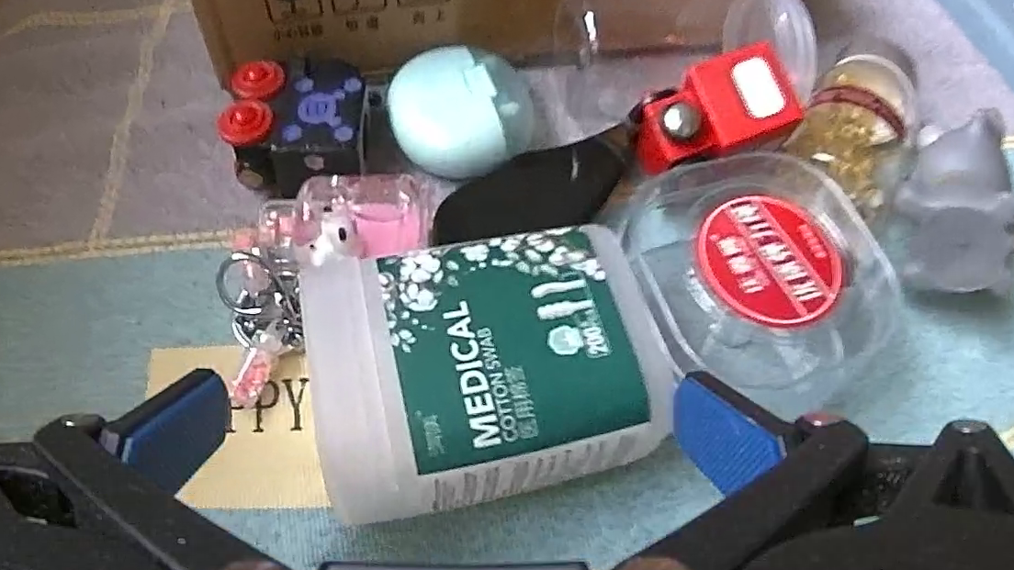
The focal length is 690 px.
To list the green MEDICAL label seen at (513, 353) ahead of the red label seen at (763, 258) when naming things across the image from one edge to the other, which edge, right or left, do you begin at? Left.
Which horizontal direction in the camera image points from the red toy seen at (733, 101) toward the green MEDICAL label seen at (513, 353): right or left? Left.
